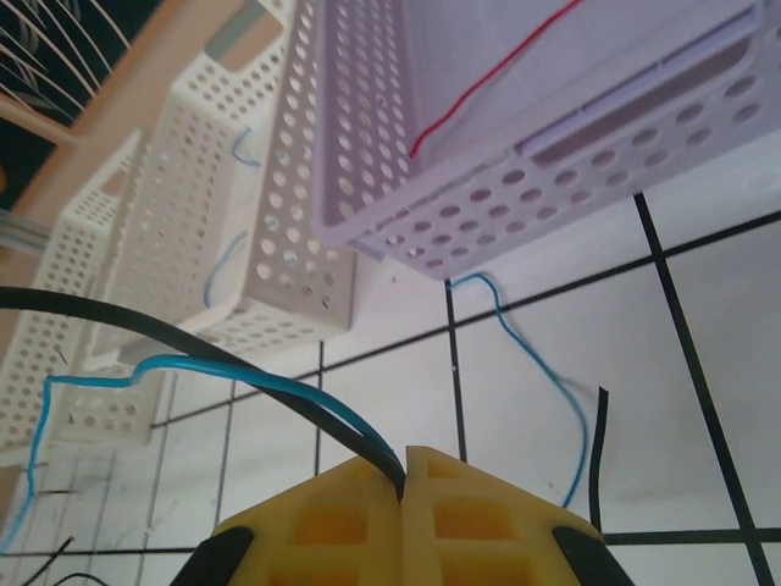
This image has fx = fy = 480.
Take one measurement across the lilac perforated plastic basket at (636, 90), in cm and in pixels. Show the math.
Real size ~ 18.2 cm
Edges: (316, 139), (753, 139)
Apparent size = 753 - 316 = 437 px
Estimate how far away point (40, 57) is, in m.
0.55
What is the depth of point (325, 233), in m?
0.20
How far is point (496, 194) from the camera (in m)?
0.19
